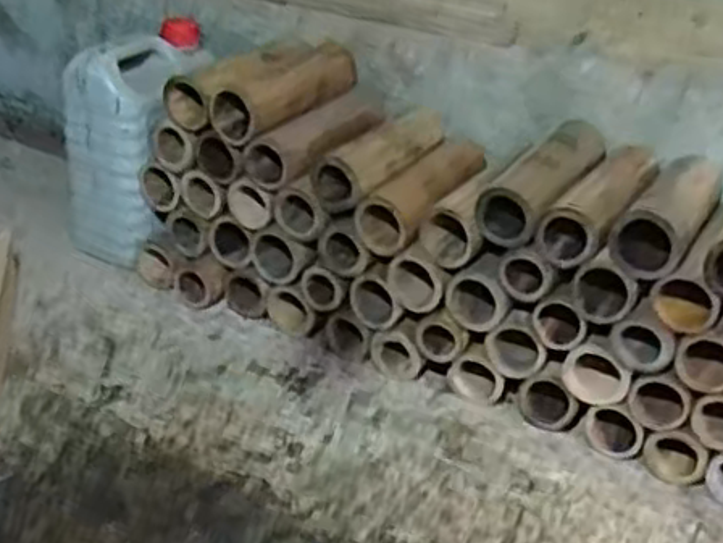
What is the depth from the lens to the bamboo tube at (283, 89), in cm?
99.5
